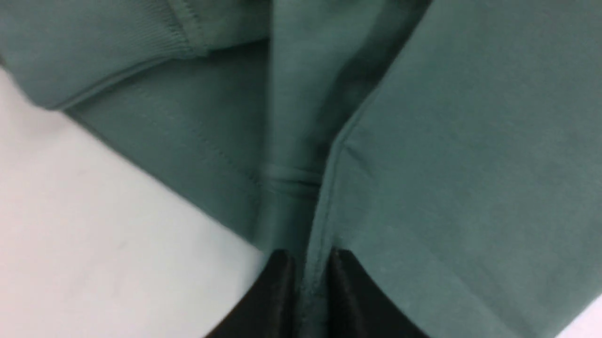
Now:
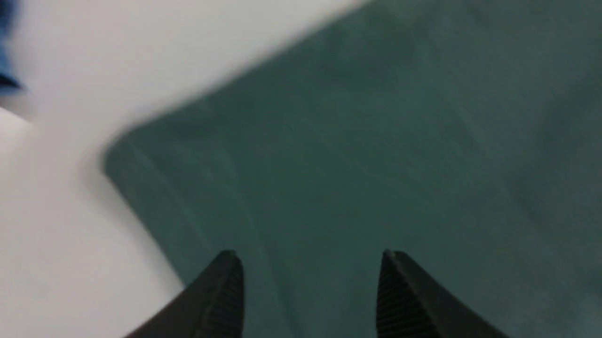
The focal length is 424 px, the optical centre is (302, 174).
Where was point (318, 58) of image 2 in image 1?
out of view
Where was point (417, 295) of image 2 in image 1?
on the gripper
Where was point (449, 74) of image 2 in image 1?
out of view
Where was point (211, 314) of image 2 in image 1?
on the gripper
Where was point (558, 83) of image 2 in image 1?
out of view
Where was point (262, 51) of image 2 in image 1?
out of view
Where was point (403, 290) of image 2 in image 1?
on the gripper
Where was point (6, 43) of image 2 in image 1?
out of view
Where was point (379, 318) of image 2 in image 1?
on the gripper
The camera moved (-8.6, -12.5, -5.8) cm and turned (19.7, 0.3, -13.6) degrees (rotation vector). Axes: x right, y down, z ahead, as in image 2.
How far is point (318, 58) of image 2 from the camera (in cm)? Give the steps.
In image 1: out of view, so can't triangulate
Depth by eye ~ 20.1 cm
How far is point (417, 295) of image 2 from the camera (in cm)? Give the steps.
In image 1: it moves with the camera, so can't triangulate
Depth by eye ~ 8.9 cm
